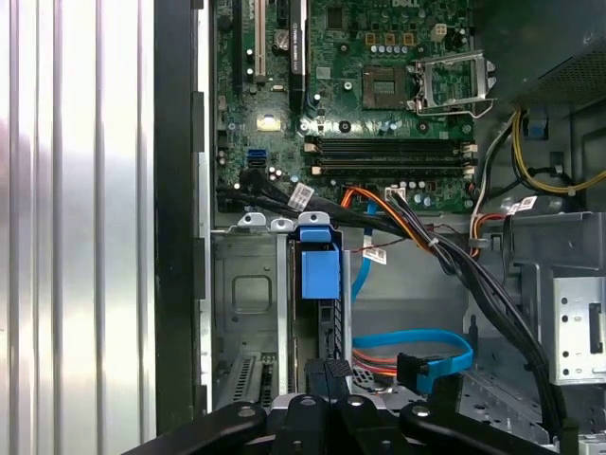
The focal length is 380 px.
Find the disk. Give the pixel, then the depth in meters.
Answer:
[320,275], 0.209 meters

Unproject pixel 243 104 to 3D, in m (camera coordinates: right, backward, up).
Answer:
(-0.053, -0.347, 0.119)

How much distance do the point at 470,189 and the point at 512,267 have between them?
0.284ft

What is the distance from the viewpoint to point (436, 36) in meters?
0.353

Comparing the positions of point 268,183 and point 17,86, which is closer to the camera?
point 268,183

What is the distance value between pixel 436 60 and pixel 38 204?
402 mm

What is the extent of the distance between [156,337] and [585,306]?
0.237 m

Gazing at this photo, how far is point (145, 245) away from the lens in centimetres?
36.1

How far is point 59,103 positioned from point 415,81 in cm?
34.5

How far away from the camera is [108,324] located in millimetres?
357

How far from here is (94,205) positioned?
35.9 cm

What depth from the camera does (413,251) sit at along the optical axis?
0.376 meters

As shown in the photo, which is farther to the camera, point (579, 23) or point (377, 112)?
point (377, 112)

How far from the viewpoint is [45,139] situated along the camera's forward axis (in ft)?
1.177

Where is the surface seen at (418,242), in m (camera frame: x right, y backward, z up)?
(0.095, -0.302, -0.007)

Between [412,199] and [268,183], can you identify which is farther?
[412,199]

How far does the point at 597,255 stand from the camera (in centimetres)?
22.1

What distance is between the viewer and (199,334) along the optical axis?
0.193 m
